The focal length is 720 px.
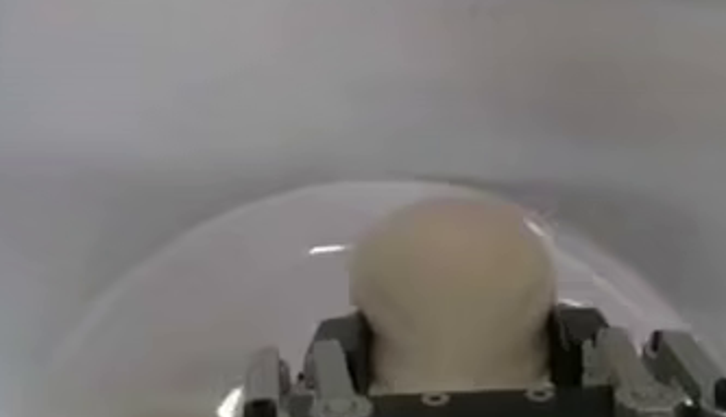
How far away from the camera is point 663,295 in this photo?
1.038 ft

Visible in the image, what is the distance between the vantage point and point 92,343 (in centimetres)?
30.4

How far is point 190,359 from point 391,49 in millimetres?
161

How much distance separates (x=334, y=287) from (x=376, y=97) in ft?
0.288

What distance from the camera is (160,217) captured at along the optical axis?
0.323 m

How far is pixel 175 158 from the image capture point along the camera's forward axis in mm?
325

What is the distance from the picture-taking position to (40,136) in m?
0.326

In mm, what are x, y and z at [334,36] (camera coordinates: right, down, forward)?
(-13, -80, 331)

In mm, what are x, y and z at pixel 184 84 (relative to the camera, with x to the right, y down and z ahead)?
(-80, -56, 329)

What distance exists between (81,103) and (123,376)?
12.0 centimetres

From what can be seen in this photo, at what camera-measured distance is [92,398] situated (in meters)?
0.306

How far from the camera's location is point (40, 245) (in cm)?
32.1

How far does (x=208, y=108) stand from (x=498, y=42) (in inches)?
5.38

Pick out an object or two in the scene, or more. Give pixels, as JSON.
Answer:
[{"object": "bun", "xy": [452, 282]}]

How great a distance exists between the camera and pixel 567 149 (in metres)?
0.325
